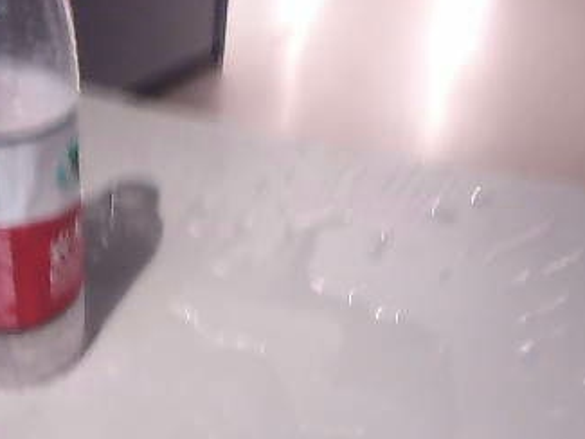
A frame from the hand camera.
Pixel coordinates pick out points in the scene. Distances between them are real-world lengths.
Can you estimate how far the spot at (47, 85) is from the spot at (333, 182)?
about 293 millimetres

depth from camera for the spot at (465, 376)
about 412 millimetres

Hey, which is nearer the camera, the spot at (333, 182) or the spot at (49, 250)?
the spot at (49, 250)

